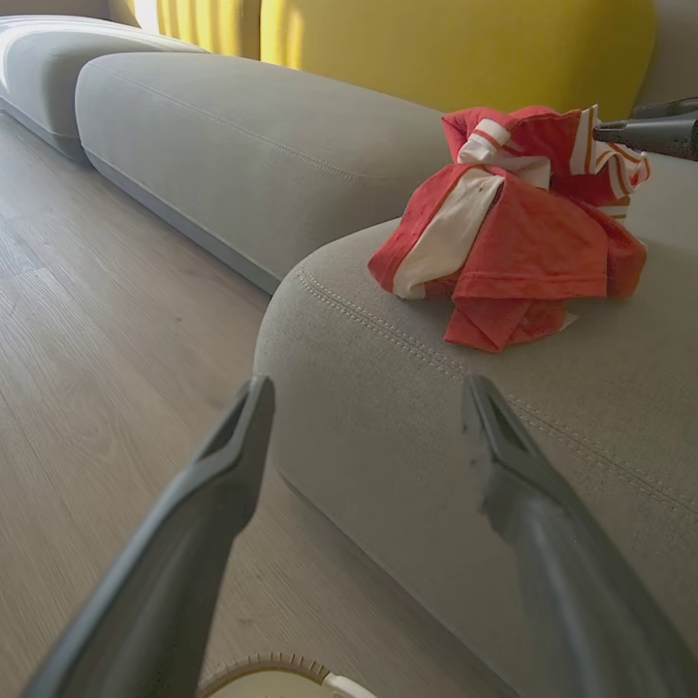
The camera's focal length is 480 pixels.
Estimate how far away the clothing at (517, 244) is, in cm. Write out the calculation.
True span ≈ 18.8 cm
Opposite edges: (466, 345), (587, 108)
Span in pixels = √((587 - 466)² + (345 - 108)²) = 266 px
Distance = focal length · true span / span in pixels = 480 · 18.8 / 266 = 33.9 cm
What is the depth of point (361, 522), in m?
0.450
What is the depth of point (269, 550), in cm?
57.1
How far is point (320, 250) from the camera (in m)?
0.488
